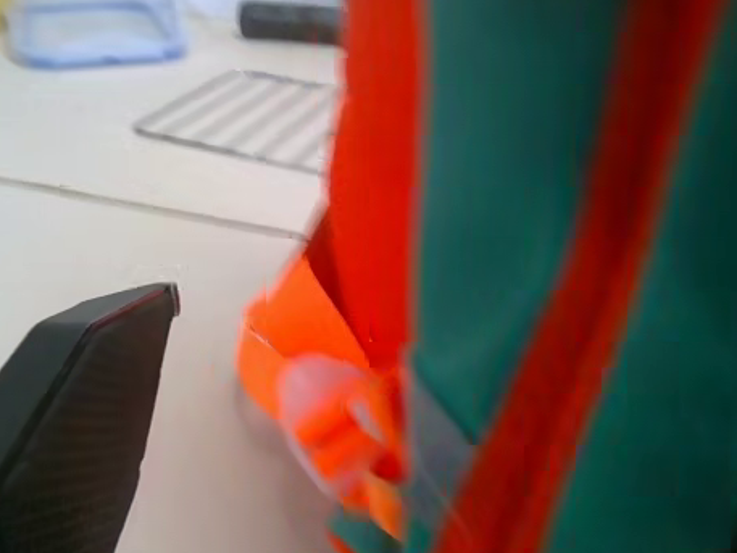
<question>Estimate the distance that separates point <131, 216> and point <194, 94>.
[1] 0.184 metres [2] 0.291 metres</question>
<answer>1</answer>
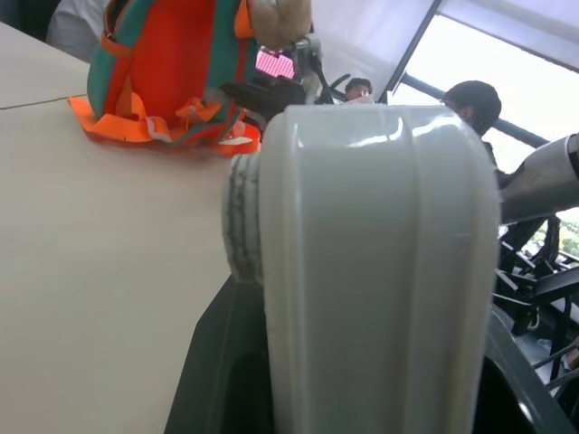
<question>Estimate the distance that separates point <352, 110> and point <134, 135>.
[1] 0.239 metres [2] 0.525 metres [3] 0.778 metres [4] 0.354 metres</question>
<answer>4</answer>
